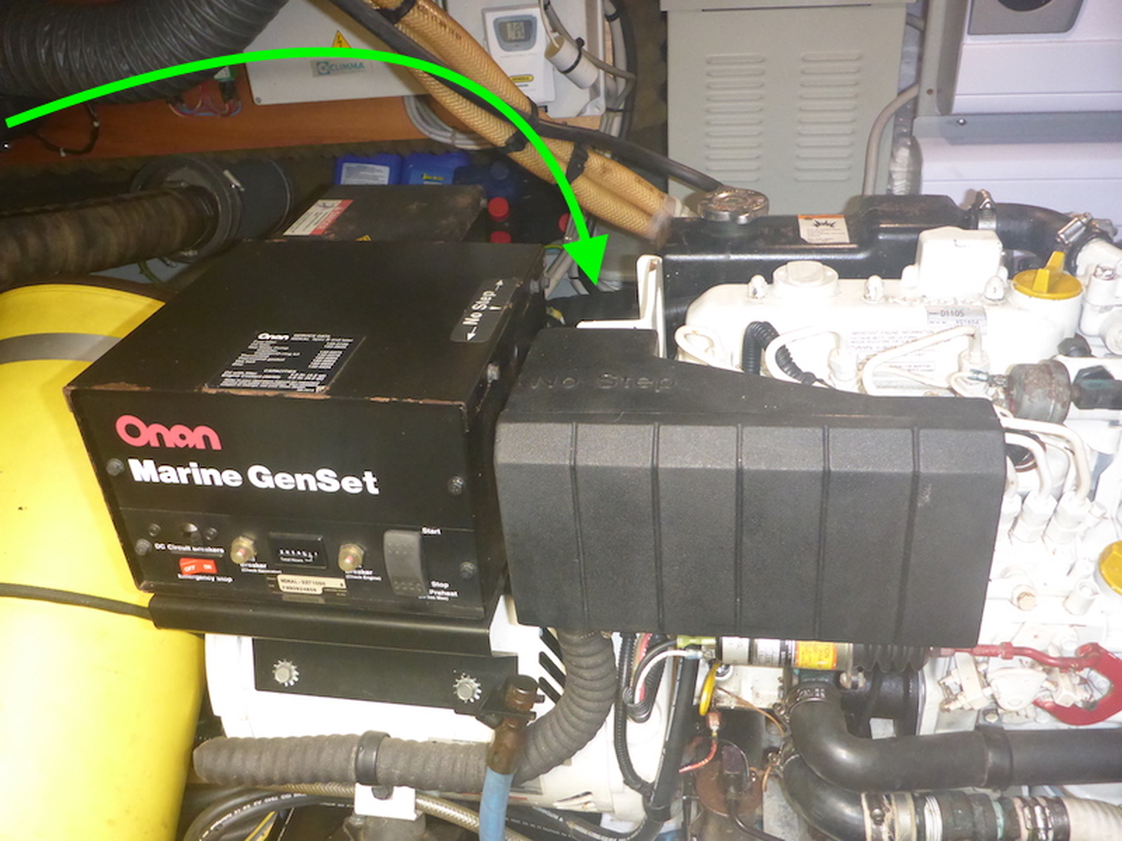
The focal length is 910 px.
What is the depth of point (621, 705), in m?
0.68
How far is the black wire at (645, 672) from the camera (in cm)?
67.2
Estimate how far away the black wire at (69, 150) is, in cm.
125.0
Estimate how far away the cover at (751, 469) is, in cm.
60.9
